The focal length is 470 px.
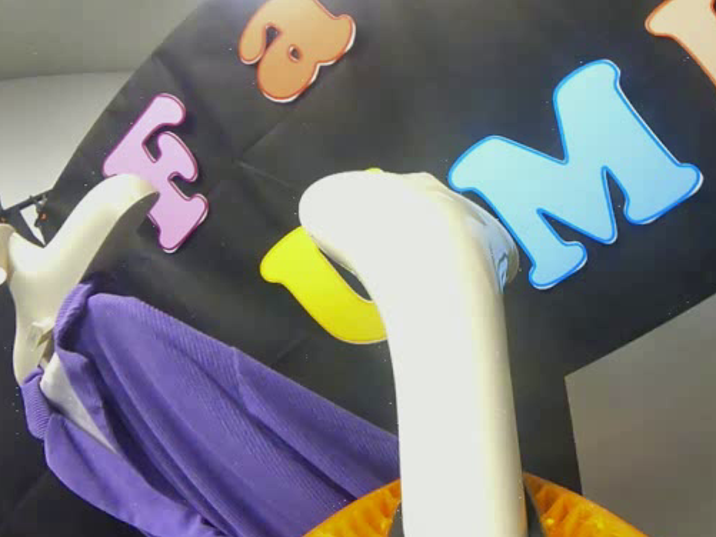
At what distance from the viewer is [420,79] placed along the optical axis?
726 millimetres

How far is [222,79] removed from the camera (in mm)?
848

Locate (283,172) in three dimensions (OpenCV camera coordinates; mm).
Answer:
(-145, -205, 858)

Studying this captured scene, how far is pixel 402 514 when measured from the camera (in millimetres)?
106

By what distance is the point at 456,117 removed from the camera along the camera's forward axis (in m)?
0.722

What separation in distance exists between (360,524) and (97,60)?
3.466 m

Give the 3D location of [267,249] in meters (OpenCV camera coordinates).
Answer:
(-0.177, -0.043, 0.900)

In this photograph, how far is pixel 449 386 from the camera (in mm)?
114

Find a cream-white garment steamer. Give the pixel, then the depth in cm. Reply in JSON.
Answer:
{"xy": [449, 417], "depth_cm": 10.9}

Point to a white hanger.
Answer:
[52, 266]

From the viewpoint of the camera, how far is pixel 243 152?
2.862 ft

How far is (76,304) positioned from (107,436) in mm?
115

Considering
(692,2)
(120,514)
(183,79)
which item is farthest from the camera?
(183,79)

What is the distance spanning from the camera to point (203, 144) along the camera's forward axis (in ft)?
2.930

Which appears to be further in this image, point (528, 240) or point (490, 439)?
point (528, 240)

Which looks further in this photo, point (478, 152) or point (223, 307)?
point (223, 307)

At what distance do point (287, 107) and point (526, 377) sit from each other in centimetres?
72.1

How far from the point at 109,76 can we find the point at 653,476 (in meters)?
3.553

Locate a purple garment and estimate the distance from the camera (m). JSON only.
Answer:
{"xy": [206, 433], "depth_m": 0.304}

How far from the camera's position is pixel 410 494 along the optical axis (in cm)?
10.4
